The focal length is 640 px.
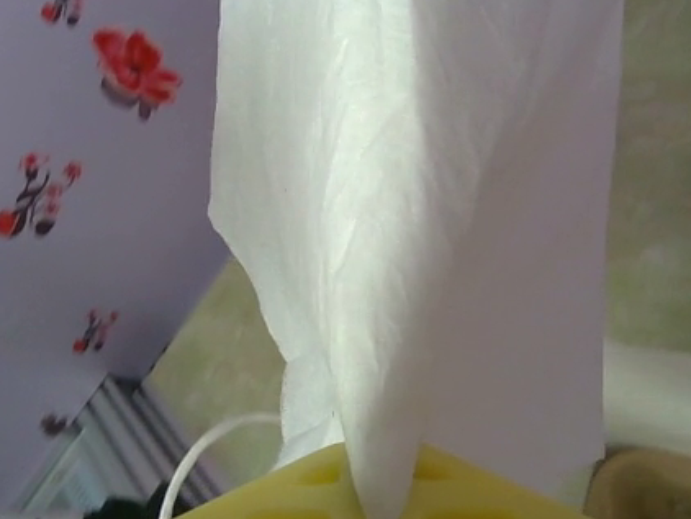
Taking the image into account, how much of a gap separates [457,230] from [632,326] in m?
0.487

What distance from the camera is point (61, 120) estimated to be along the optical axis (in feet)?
2.374

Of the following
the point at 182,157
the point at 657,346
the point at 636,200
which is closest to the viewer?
the point at 657,346

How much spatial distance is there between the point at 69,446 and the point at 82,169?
0.368 metres

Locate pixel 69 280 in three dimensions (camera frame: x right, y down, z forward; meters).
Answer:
(-0.341, 0.026, 0.800)

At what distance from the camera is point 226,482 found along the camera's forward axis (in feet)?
2.228

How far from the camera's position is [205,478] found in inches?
27.33

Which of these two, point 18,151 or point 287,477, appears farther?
point 18,151

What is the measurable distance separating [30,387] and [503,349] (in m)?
0.846

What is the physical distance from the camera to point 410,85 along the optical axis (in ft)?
0.238

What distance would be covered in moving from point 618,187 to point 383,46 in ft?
1.796

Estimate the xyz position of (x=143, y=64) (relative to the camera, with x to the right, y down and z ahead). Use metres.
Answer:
(-0.241, -0.233, 0.754)

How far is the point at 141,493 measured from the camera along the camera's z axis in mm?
742

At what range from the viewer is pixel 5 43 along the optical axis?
661 millimetres

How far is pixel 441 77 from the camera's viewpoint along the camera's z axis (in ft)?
0.239

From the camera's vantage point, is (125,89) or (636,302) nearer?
(636,302)

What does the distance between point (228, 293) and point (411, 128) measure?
0.764 meters

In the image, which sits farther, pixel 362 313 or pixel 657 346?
pixel 657 346

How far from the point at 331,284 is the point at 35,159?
29.31 inches

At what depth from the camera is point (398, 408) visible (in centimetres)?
6.8

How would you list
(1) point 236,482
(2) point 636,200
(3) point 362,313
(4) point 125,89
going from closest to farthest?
(3) point 362,313, (2) point 636,200, (1) point 236,482, (4) point 125,89

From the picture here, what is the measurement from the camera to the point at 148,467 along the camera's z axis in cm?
75.6

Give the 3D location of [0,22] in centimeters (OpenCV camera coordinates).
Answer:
(-35.6, -24.6, 65.1)
